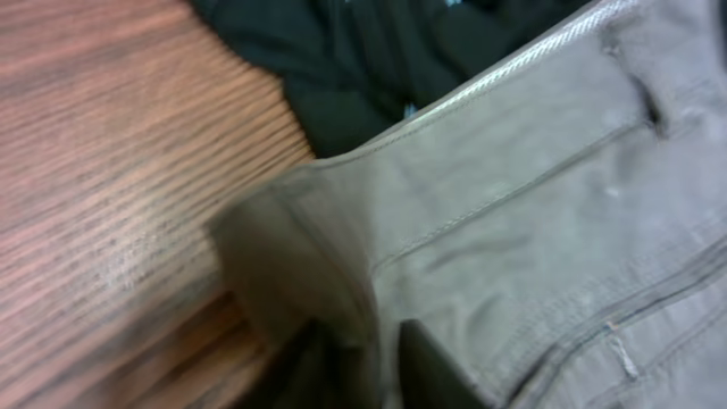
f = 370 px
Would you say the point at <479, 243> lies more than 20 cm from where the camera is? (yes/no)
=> No.
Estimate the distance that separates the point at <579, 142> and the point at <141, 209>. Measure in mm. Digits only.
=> 158
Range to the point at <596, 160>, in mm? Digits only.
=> 141
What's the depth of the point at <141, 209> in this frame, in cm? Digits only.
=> 12.0
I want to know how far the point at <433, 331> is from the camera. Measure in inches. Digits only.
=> 5.1
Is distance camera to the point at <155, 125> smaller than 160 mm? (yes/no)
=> Yes.
